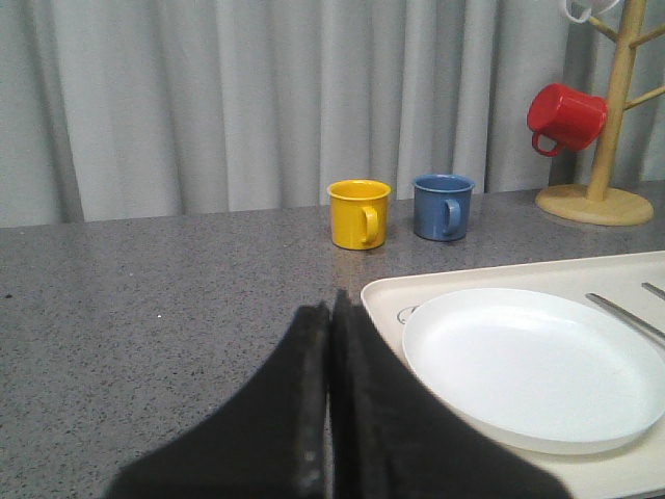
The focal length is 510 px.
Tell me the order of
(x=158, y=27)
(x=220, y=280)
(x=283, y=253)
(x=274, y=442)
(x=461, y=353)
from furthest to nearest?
(x=158, y=27) > (x=283, y=253) > (x=220, y=280) > (x=461, y=353) > (x=274, y=442)

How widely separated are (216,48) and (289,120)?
13.8 centimetres

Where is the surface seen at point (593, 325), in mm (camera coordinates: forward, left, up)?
(431, -218, -83)

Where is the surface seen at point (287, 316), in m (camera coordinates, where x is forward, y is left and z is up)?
(0.481, 0.044, -0.085)

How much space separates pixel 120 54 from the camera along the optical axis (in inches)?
26.01

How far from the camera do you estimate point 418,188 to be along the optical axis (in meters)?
0.650

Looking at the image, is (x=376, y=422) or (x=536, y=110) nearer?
(x=376, y=422)

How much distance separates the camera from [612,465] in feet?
1.017

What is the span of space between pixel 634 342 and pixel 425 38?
48.6cm

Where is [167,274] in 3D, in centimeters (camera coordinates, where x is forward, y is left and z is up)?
(56.6, 18.3, -5.4)

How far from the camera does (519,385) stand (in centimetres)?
38.1

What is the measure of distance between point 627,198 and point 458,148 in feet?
0.841

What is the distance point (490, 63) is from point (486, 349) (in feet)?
1.620

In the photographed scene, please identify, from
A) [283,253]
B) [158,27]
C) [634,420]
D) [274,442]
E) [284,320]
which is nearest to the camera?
[274,442]

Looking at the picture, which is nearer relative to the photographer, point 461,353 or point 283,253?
point 461,353

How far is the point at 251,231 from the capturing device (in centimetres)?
69.1

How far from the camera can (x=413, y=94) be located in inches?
29.32

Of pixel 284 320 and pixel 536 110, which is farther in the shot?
pixel 536 110

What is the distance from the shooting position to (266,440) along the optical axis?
0.206ft

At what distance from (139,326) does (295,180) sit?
14.76 inches

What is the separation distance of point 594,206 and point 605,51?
0.782 feet

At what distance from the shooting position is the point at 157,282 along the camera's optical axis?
550 mm

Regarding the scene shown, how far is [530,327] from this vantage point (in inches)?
17.77
